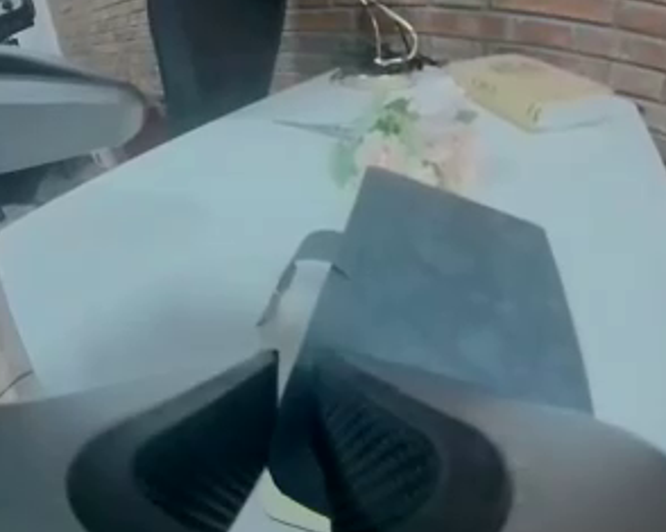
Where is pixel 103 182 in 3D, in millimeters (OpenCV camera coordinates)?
(-282, -92, 356)

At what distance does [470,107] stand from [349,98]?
29.0 cm

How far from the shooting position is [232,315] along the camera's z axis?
222mm

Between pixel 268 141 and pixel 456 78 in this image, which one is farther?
pixel 456 78

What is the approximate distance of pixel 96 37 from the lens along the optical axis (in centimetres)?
127.6

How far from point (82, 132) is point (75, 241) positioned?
0.723 feet

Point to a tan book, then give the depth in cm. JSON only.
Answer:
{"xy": [540, 84], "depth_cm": 40.5}

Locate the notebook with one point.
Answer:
(449, 281)

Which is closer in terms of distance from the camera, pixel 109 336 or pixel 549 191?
pixel 109 336

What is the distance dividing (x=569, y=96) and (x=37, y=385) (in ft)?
2.05

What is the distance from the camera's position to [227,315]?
0.22 metres

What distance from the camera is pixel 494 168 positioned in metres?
0.34

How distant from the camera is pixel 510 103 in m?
0.40

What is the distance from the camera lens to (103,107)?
0.372 ft

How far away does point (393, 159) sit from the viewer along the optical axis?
0.27m

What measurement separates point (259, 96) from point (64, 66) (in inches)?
24.73

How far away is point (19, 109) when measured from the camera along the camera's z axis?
8.7cm

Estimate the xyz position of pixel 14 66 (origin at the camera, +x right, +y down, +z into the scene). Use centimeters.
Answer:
(-15.3, -8.7, 10.4)

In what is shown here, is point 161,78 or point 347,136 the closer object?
point 347,136
